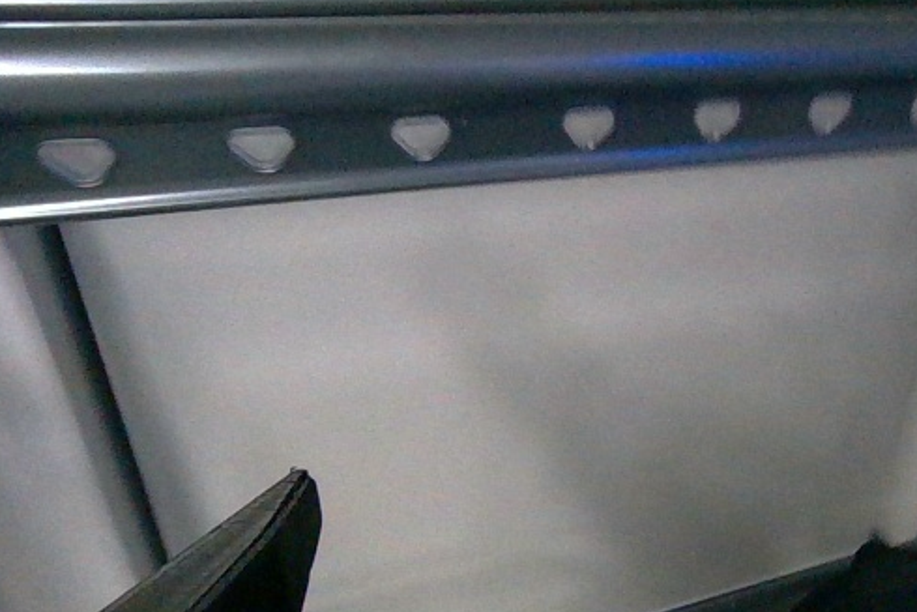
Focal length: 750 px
fingers to the rail at x=588, y=111 forward along the gripper's axis (cm)	20.2
EE-frame vertical error the rail at x=588, y=111 (cm)	1.1 up
